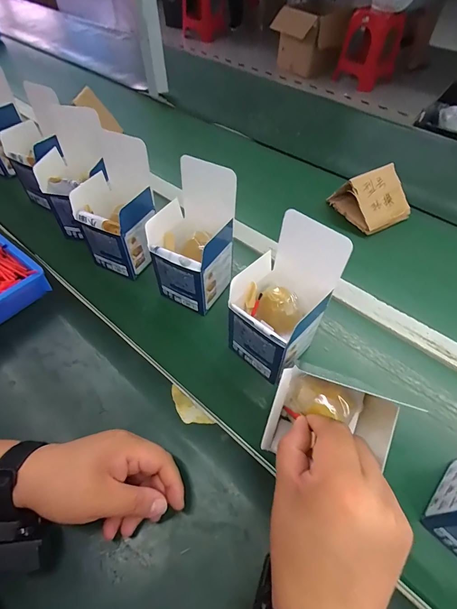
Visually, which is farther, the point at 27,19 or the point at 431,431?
the point at 27,19

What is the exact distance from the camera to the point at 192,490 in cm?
33.7

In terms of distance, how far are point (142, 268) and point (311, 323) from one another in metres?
0.29

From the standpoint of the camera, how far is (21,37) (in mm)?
967

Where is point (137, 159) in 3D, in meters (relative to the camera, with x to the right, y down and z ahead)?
(-0.137, -0.219, 0.493)

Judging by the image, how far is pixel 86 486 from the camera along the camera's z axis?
0.904 feet

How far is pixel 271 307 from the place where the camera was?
1.256 feet

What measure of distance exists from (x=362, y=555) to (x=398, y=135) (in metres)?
0.84

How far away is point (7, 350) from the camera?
0.43 meters

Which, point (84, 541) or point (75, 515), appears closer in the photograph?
point (75, 515)

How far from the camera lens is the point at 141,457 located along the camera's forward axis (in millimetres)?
302

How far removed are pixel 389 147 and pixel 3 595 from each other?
3.218 ft

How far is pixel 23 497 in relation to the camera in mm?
273

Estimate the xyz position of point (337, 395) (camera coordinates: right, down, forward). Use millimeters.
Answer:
(99, 83, 297)

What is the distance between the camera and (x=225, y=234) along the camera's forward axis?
421mm

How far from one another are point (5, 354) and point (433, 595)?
0.54 meters

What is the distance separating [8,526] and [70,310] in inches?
10.78

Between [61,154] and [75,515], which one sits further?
[61,154]

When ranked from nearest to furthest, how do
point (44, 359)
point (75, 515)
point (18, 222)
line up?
point (75, 515), point (44, 359), point (18, 222)

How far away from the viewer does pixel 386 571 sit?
190mm

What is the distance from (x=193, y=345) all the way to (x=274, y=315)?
178 millimetres

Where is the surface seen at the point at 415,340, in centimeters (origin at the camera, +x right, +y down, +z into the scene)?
(25.8, 5.0, 44.9)

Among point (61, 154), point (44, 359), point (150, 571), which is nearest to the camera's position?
point (150, 571)
